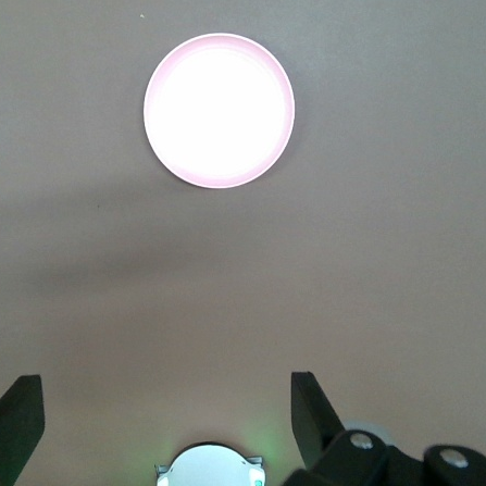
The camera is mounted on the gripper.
For a 0.44 meters opening, is the pink plate near x=221, y=111 narrow enough? Return a boolean.
true
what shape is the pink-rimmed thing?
it's round.
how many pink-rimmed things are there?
there's just one.
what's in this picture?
a bright white disc with a pink rim sits on a plain grey-brown surface, with dark gripper parts and a pale rounded object along the bottom edge.
